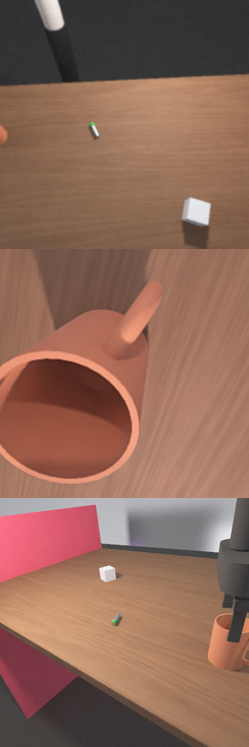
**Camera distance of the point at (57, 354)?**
10.2 centimeters

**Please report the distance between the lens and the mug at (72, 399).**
18.6 centimeters

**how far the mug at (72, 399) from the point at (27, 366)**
5.2 centimeters

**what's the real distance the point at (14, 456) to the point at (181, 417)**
13.2 centimeters

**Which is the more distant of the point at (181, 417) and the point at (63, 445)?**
The point at (181, 417)

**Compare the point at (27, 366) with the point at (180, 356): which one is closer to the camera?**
The point at (27, 366)

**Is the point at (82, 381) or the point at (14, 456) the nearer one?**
The point at (14, 456)

